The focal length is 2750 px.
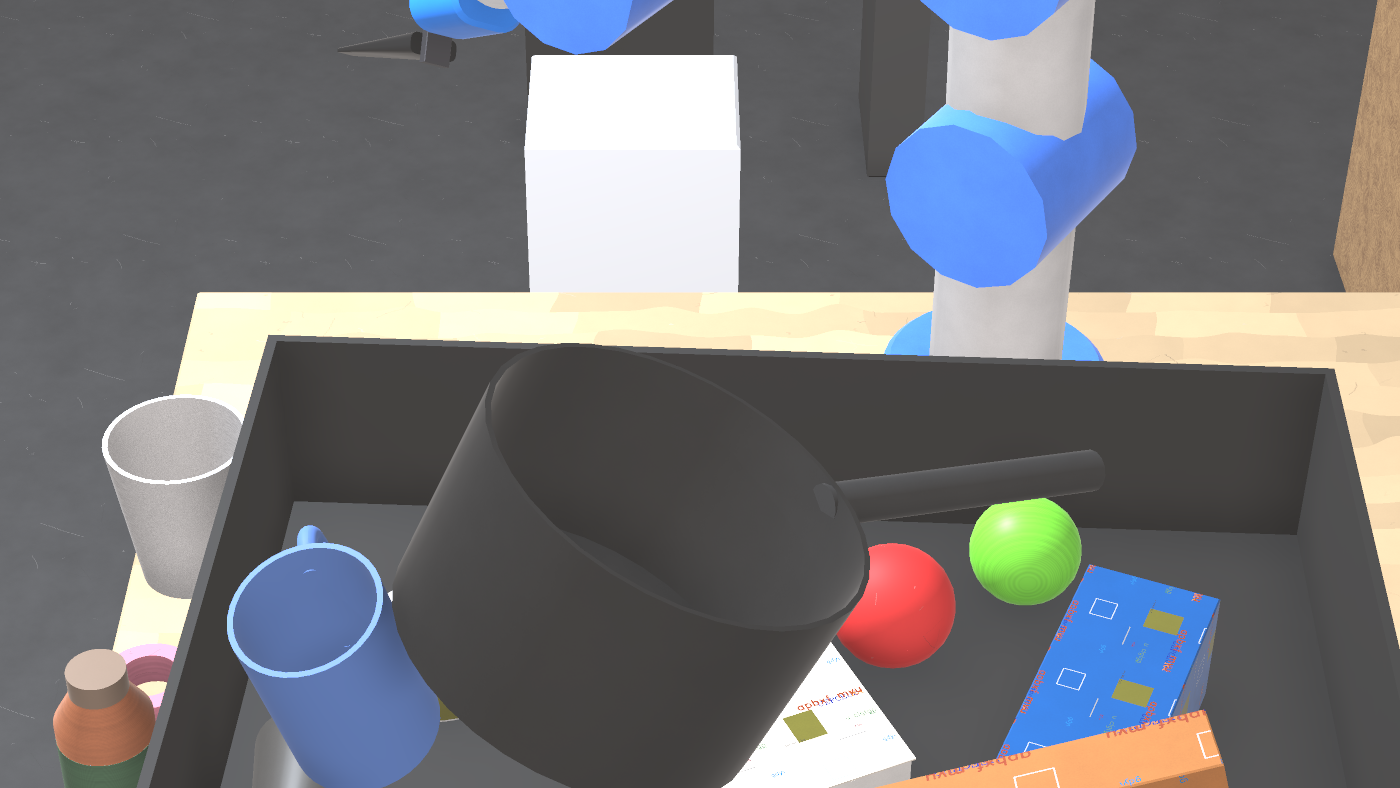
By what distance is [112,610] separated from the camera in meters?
2.683

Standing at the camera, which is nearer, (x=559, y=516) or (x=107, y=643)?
(x=559, y=516)

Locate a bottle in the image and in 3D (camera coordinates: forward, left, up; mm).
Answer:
[102, 723], at (1356, 295, -163)

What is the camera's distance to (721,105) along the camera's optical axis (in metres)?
2.790

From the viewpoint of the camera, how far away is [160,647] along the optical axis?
4.908 feet

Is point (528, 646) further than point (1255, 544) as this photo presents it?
No

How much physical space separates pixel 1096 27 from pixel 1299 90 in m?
0.287

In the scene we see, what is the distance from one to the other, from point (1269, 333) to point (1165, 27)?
75.23 inches

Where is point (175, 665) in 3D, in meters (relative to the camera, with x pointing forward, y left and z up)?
(1.337, 0.255, -0.132)

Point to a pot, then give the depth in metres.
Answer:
(670, 528), 1.402 metres

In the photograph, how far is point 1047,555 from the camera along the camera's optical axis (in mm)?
1513

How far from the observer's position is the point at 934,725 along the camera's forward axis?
1.474m

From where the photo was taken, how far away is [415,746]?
1.337 meters

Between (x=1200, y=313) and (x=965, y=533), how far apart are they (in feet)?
0.931

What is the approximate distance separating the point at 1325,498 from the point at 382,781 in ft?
1.802

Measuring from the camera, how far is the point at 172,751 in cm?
131.8

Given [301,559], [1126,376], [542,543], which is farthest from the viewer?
[1126,376]

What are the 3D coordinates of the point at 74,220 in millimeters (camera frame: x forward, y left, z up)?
(3230, 736, 204)

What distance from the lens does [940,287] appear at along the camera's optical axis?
5.357ft
